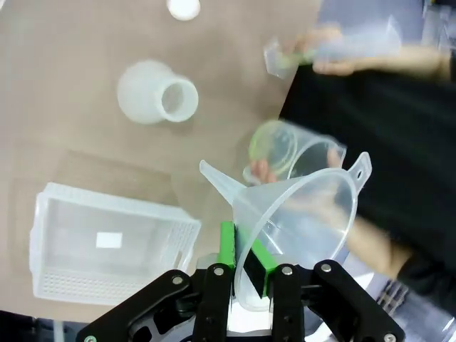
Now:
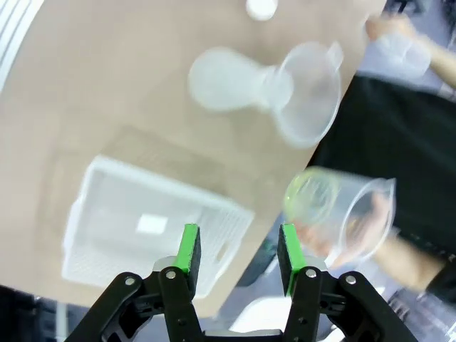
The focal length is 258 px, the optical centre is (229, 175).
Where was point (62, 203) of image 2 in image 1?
[25, 229]
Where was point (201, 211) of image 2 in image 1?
[153, 224]
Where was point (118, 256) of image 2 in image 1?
[84, 273]
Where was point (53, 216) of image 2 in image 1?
[20, 241]
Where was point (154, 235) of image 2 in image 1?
[113, 250]
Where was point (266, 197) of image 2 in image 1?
[220, 202]
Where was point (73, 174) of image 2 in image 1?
[30, 202]
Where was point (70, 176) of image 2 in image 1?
[27, 204]
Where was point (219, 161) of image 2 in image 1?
[163, 174]
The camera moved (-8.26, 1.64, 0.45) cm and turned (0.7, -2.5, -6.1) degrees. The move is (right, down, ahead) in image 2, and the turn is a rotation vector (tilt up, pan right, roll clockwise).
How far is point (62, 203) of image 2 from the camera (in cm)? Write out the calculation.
Match in image 1: (25, 229)
Lens distortion: too large to triangulate
Depth by eye ~ 36.1 cm
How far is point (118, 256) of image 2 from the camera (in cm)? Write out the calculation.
Match in image 1: (84, 273)
Lens distortion: too large to triangulate
Depth by eye ~ 44.4 cm
